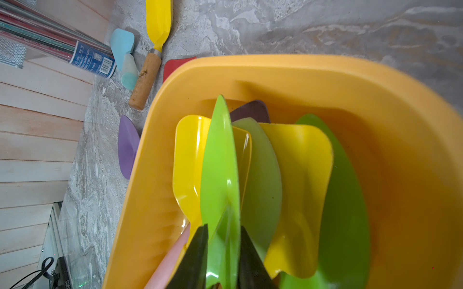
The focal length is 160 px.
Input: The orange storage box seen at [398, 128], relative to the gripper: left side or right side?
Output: right
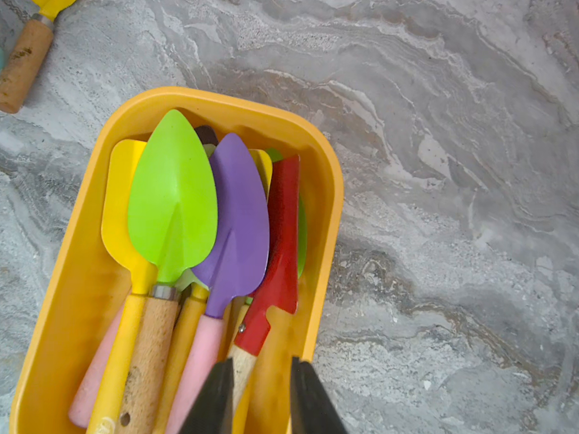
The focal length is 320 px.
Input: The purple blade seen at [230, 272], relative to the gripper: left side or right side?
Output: left
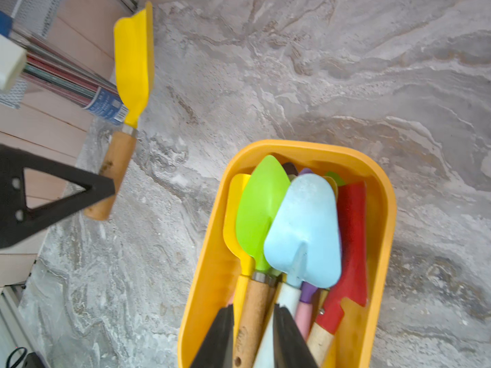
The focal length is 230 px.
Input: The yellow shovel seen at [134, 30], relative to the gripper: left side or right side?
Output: left
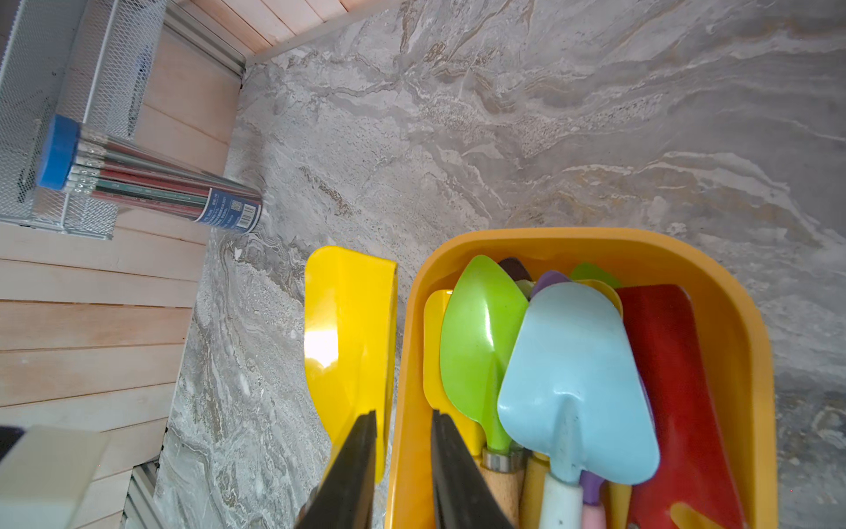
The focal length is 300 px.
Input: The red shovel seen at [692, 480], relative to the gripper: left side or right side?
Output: right
